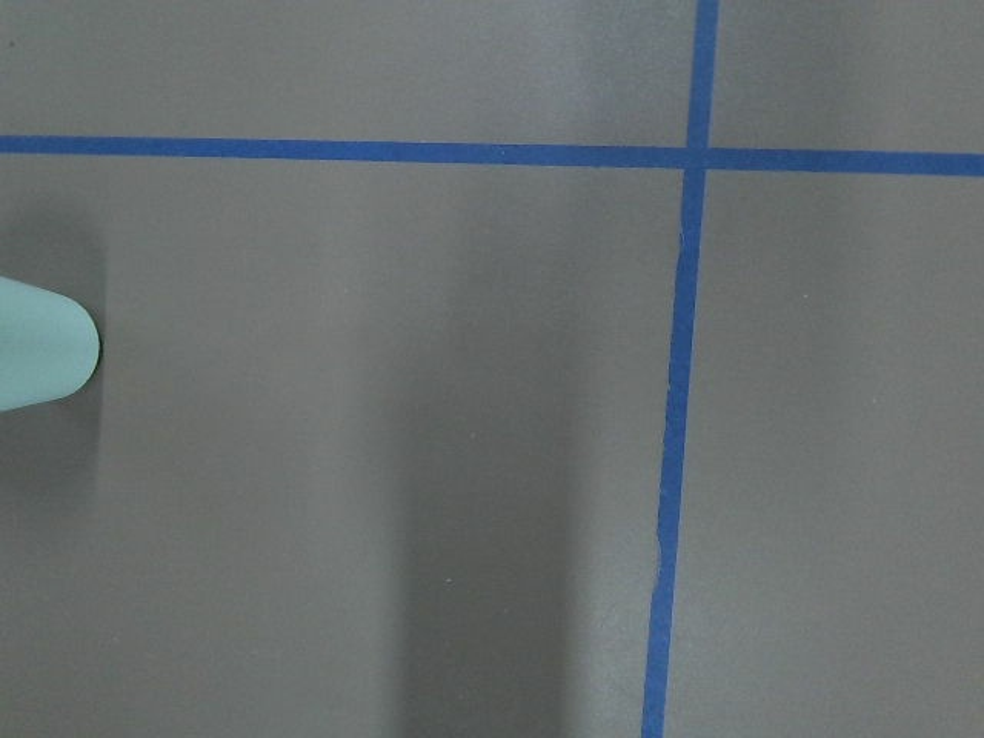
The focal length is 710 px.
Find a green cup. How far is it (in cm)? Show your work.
Location: (49, 337)
Endpoints: (49, 292), (49, 400)
Size in pixels = 400 − 292 = 108 px
True size ≈ 5.5 cm
Depth = focal length × true size ÷ size in pixels = 710 × 5.5 ÷ 108 = 36.2 cm
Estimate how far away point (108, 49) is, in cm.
38.9
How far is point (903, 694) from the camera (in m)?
0.32
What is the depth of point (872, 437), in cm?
32.3
